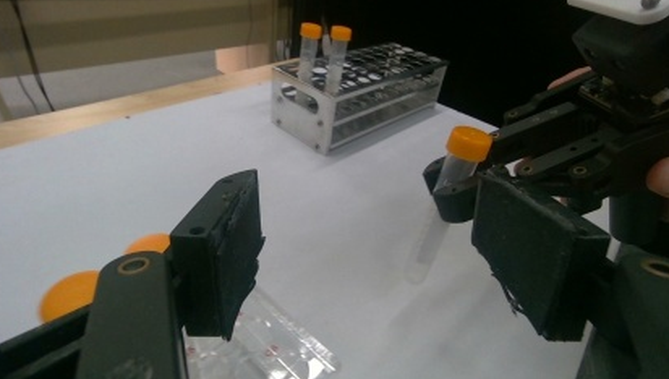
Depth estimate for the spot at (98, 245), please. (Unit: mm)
272 mm.
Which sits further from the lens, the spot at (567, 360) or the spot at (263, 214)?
The spot at (263, 214).
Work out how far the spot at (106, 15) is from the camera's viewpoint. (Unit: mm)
1285 mm.
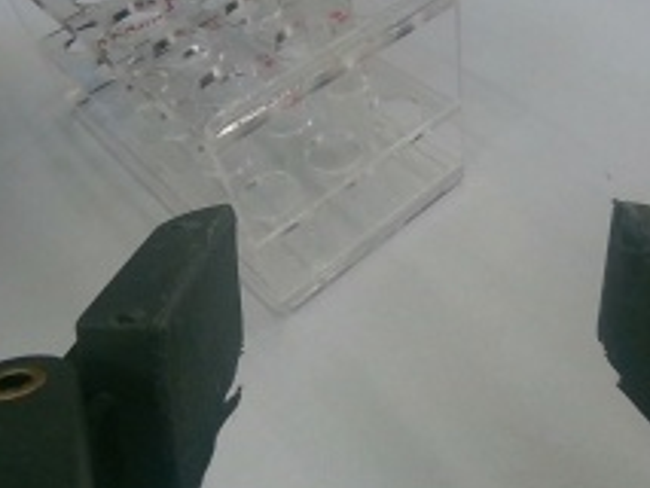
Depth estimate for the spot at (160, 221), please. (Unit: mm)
241 mm.
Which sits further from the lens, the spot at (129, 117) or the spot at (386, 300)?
The spot at (129, 117).
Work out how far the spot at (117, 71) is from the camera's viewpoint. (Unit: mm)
185 mm.
